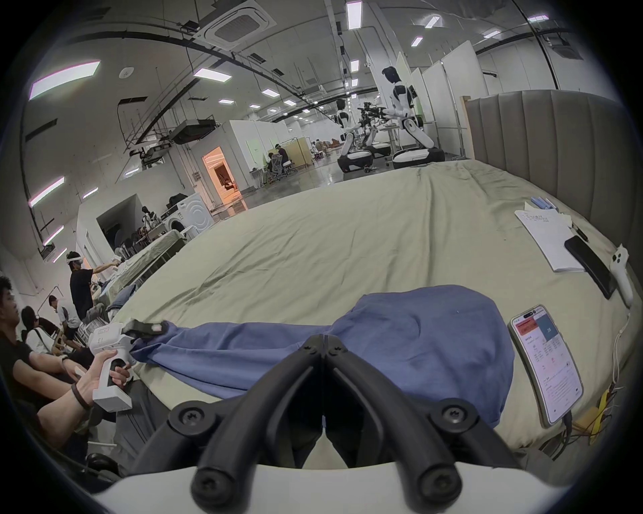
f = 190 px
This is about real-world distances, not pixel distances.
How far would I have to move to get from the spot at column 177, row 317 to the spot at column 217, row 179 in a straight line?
Approx. 29 feet
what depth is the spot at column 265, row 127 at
Approx. 23 feet
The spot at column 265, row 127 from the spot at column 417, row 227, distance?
Approx. 31 feet
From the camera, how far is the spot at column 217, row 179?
Approx. 24 feet
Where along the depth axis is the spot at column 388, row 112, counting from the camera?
Approx. 6 feet
